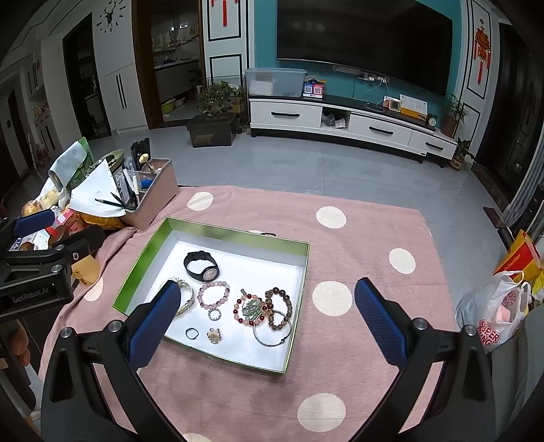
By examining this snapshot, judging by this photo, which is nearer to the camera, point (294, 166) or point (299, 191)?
point (299, 191)

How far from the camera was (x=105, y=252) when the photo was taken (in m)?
0.378

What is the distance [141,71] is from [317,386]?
287.5cm

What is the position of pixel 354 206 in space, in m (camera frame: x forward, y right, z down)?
(0.499, 0.215, -0.038)

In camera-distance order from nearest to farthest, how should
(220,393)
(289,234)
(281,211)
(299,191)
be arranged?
(220,393)
(289,234)
(281,211)
(299,191)

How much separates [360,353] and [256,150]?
62.57 inches

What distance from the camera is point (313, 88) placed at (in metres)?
1.454

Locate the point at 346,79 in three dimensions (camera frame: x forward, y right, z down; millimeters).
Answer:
(1497, 704, -1289)

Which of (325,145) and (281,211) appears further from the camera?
(325,145)

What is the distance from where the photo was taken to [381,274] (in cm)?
36.5

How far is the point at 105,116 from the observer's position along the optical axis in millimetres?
2025

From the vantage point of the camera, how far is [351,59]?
1298mm

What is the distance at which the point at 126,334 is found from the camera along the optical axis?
2.37 inches

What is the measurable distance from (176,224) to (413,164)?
6.714 feet

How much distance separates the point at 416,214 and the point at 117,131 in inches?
131.93

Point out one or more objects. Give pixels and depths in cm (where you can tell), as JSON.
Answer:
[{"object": "silver bangle", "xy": [272, 333]}, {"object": "brown bead bracelet", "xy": [280, 307]}, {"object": "pink bead bracelet", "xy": [214, 295]}, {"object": "gold brooch", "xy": [215, 336], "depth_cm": 28.1}, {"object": "plastic bag", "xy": [493, 313]}, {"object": "red bead bracelet", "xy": [247, 309]}]

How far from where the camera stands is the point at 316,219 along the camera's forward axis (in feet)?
1.546

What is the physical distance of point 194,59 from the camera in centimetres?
270.0
